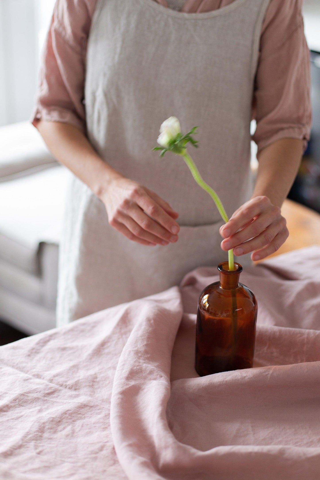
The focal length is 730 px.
Query: Which is at less depth: the surface at (237, 71) or the green flower stem at pixel (211, 194)? Tell me briefly.
Result: Should be the green flower stem at pixel (211, 194).
Query: Compare the depth of the surface at (132, 121) and the amber glass bottle at pixel (226, 324); which is closer to the camera? Tell me briefly.
Result: the amber glass bottle at pixel (226, 324)
Query: Which is at less depth: the surface at (90, 344) or the surface at (173, 254)? Tell me briefly.
Result: Pretty sure it's the surface at (90, 344).
Query: Tell me how far it is between the green flower stem at pixel (211, 194) and the amber glass bottle at pixel (226, 324). I need it in centimetres. No need to be exact. Tell me briefly.
Result: About 17 cm.
Query: dist the surface at (90, 344) to the surface at (132, 121)? I need it in centimetres. No need to be exact. Tell me briefly.
Result: Somewhere around 41 cm.
